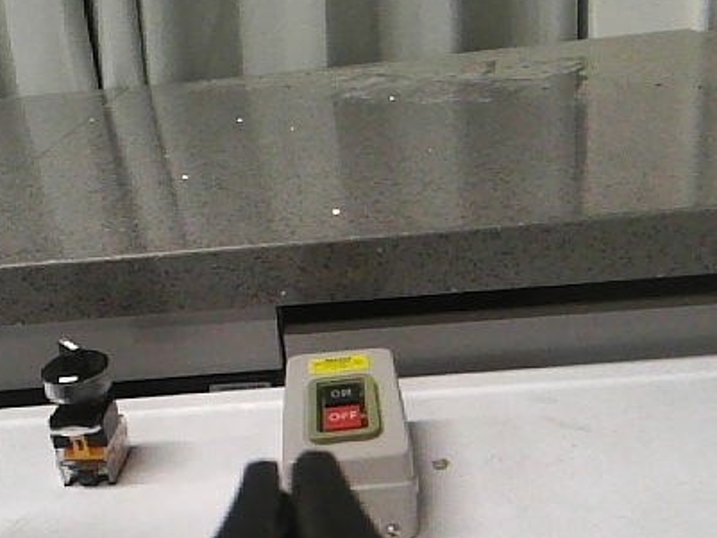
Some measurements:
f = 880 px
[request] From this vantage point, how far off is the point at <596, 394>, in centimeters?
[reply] Looks like 51.6 cm.
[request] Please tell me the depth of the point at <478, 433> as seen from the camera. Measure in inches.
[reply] I'd estimate 19.1 in.
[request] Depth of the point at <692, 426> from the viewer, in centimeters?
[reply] It's 48.1 cm away.
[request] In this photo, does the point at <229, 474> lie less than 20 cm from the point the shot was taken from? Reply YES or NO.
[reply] NO.
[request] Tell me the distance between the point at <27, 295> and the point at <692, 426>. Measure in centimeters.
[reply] I get 37.8 cm.
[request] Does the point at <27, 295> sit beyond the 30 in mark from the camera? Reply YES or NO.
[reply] NO.
